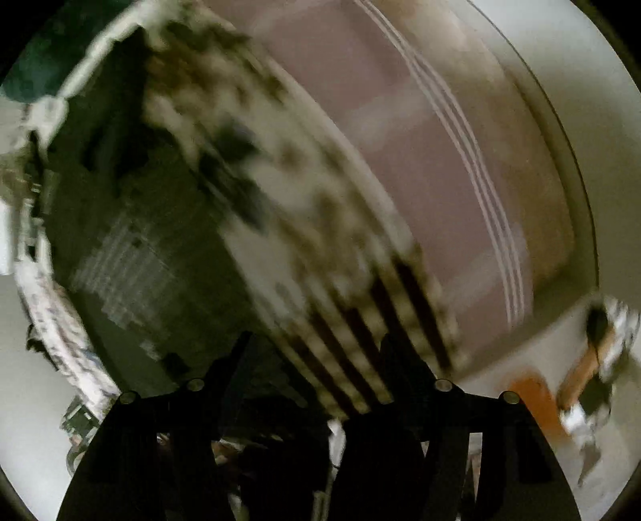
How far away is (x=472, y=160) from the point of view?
98 millimetres

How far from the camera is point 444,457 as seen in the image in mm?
45

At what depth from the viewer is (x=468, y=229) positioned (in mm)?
112

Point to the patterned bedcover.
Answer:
(305,225)

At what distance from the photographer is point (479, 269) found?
0.119m

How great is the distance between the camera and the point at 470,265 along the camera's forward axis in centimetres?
11.9
